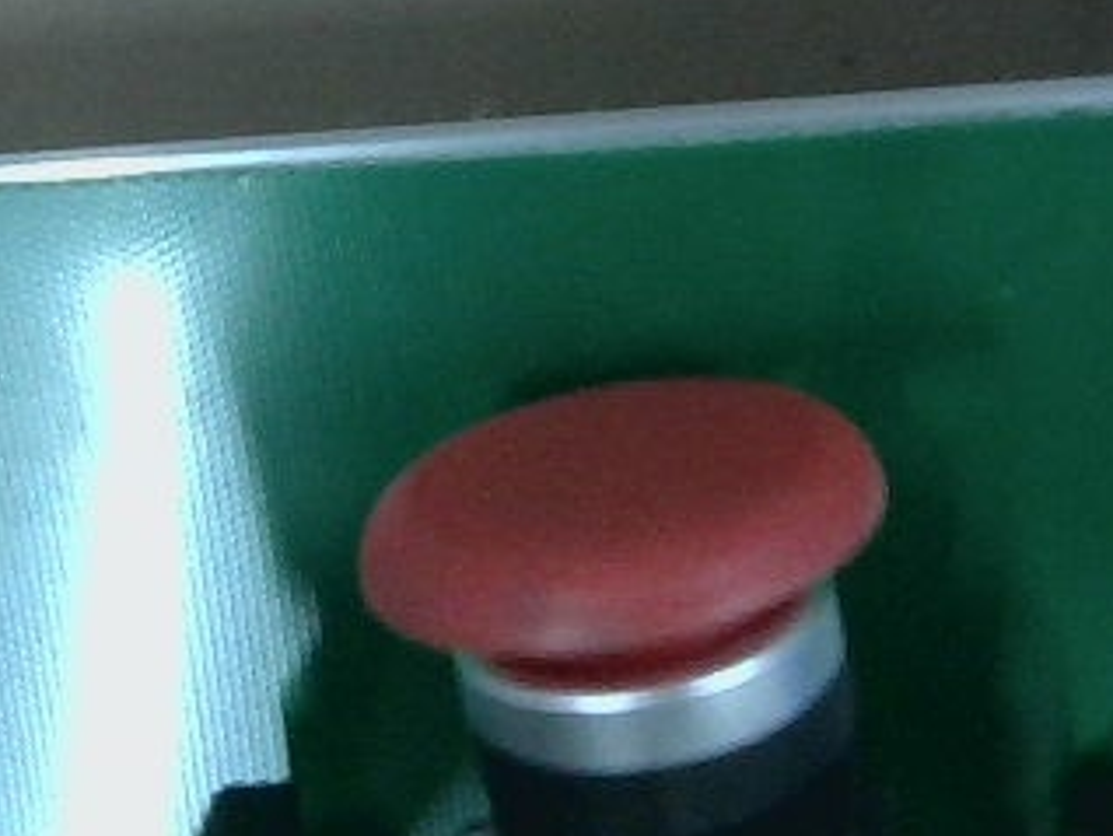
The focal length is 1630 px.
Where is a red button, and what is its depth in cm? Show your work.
Location: (621, 533)
Edge pixels: (361, 570), (884, 496)
Apparent size = √((884 - 361)² + (570 - 496)²) = 528 px
Real size ≈ 4.1 cm
Depth = focal length × real size / apparent size = 1630 × 4.1 / 528 = 12.7 cm
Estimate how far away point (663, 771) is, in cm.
11.9
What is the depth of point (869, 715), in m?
0.143
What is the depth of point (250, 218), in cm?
14.2
